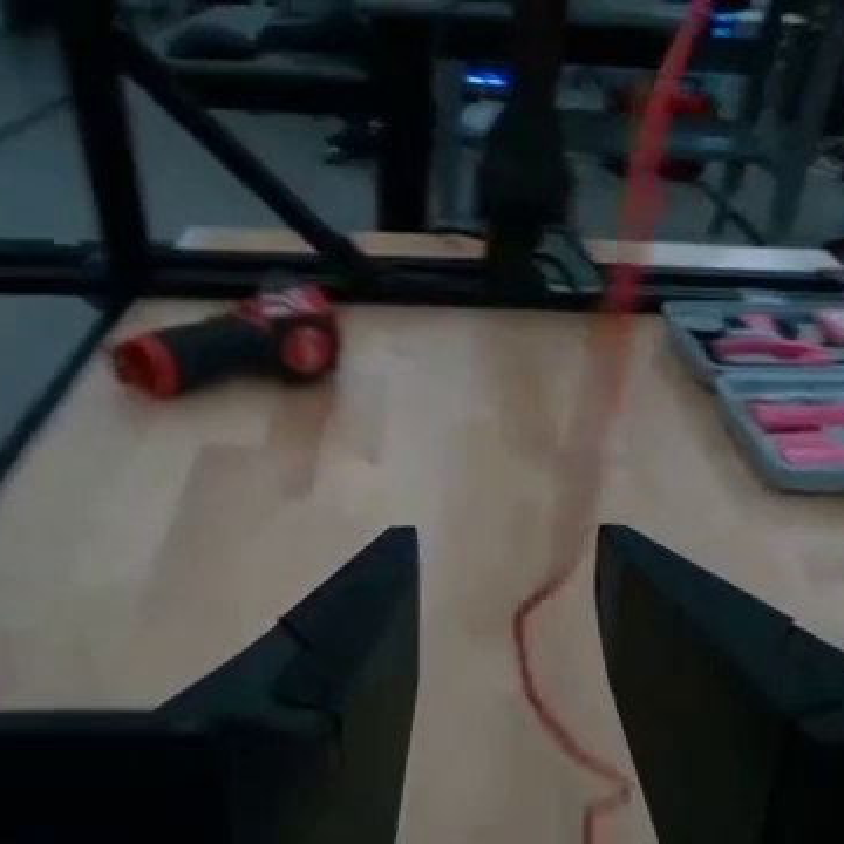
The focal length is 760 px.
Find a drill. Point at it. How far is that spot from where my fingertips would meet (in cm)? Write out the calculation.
Where the fingertips would meet: at (509, 555), depth ≈ 10.9 cm
Drill: at (275, 338), depth ≈ 58.6 cm
Ahead = object depth − fingertip depth = 58.6 − 10.9 = 47.7 cm
Right of the fingertips ≈ -13.4 cm
Down from the fingertips ≈ -8.5 cm
Total distance = √(ahead² + right² + down²) = √(47.7² + (-13.4)² + (-8.5)²) = 50.3 cm
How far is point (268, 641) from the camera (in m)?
0.07
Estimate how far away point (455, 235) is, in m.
0.86
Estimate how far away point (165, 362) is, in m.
0.56
